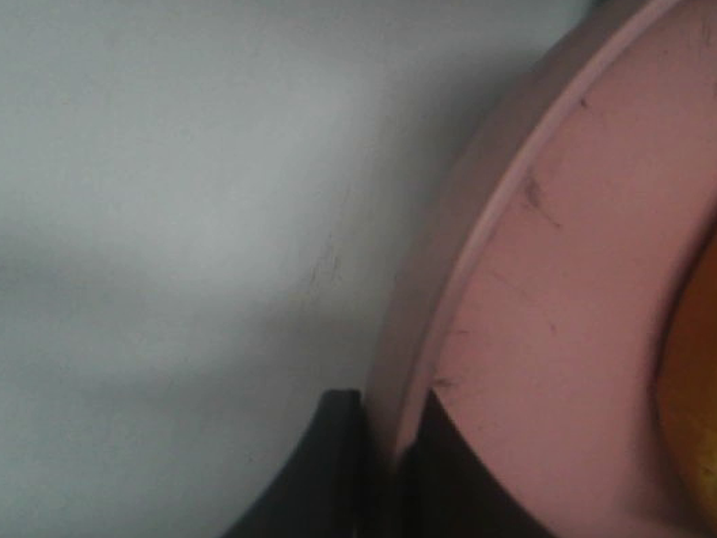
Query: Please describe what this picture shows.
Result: The picture is a close-up view of dark gripper fingers at the rim of a pink plate or shallow bowl, which holds a partly visible orange-brown object and rests on a pale grey surface.
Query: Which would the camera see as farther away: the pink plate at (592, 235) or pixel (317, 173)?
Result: Checking the pink plate at (592, 235) against pixel (317, 173), the farther from the camera turns out to be pixel (317, 173).
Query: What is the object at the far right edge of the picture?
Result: It is an orange-brown object with a rounded edge, only partly in view, and its exact identity is unclear.
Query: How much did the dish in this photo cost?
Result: The price of the dish cannot be determined from the photo.
